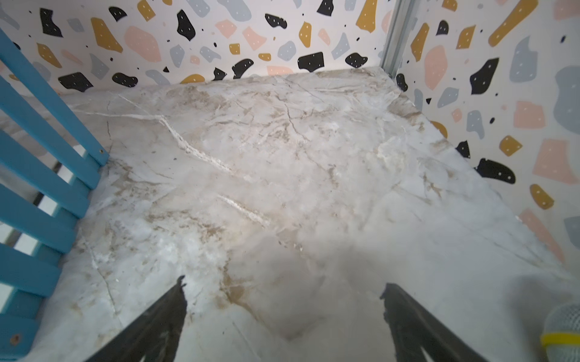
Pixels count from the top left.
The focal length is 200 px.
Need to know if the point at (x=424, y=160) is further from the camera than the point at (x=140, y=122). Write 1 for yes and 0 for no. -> 0
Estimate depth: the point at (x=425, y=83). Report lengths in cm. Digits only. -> 37.0
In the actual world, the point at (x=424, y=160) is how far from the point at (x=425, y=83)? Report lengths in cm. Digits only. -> 20.5
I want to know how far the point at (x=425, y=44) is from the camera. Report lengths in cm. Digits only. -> 36.0
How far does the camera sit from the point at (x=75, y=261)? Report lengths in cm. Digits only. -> 18.5
